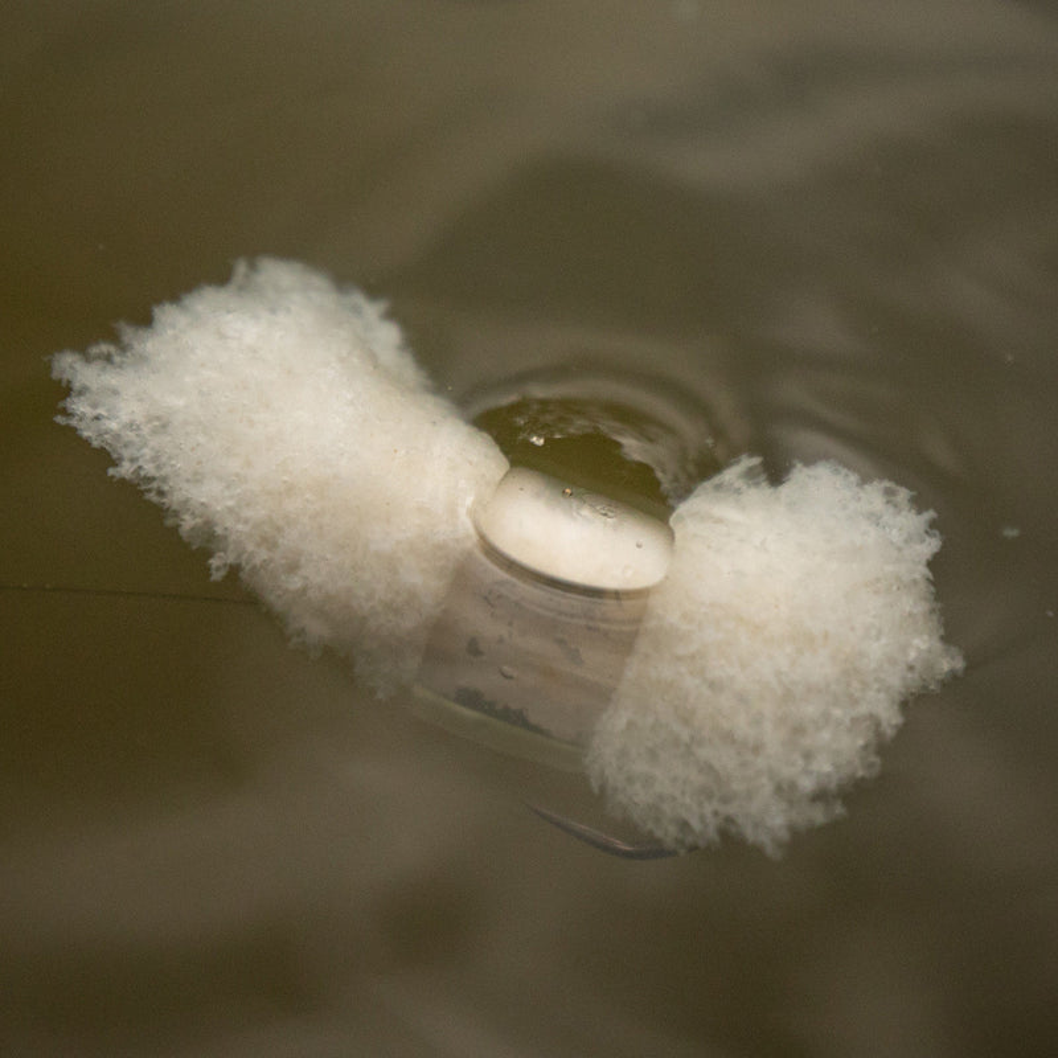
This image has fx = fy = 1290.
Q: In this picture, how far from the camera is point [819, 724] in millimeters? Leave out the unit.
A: 62
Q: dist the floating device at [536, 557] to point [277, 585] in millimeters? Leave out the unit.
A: 13
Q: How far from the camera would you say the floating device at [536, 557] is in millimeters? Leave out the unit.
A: 62
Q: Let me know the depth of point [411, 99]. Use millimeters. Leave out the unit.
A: 69
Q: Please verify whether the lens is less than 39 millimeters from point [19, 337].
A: No
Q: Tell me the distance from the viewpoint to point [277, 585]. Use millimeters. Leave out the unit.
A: 63
